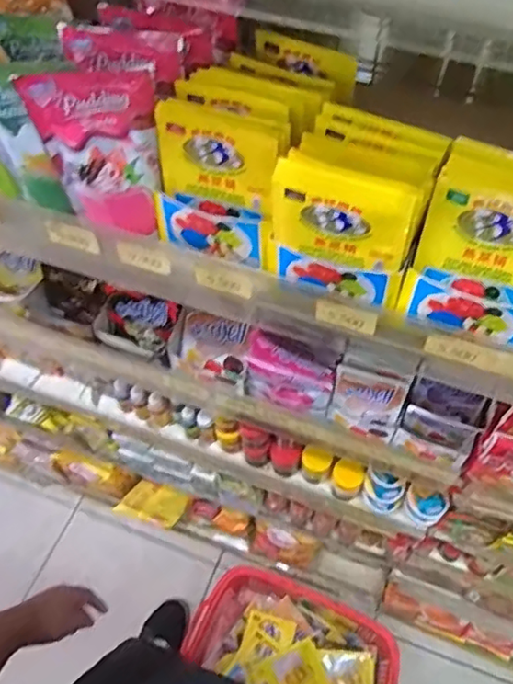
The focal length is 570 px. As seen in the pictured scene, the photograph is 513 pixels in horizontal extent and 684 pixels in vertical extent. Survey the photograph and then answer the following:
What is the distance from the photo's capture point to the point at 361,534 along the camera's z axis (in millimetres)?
1073

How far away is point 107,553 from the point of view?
5.485 feet

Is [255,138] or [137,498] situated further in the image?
[137,498]

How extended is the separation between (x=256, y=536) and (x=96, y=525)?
54.4 cm

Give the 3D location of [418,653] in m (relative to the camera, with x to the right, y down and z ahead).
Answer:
(0.389, 0.733, 1.379)

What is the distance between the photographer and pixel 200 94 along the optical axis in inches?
18.07

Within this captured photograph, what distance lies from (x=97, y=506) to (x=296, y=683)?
2.482 feet

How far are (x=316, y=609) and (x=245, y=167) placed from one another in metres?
1.155

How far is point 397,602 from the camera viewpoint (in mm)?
1268

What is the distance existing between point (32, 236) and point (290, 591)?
1.049 m

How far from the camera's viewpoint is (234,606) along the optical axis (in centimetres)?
133.1

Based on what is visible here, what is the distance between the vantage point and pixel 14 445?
1.488 meters

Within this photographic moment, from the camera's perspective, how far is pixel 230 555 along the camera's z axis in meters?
1.510

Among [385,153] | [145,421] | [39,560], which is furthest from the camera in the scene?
[39,560]

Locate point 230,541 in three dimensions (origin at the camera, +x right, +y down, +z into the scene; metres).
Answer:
(-0.058, 0.485, 1.446)

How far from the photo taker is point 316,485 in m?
0.896

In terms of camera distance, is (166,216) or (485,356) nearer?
(485,356)

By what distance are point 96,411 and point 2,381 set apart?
0.203 metres

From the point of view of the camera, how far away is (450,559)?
97.2 cm

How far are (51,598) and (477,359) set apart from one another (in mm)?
588

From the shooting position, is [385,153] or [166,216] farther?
[166,216]

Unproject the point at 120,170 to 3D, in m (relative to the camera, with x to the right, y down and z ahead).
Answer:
(-0.109, -0.140, 0.463)

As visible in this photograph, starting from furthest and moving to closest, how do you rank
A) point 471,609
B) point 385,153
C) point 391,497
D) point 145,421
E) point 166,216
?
point 471,609
point 145,421
point 391,497
point 166,216
point 385,153
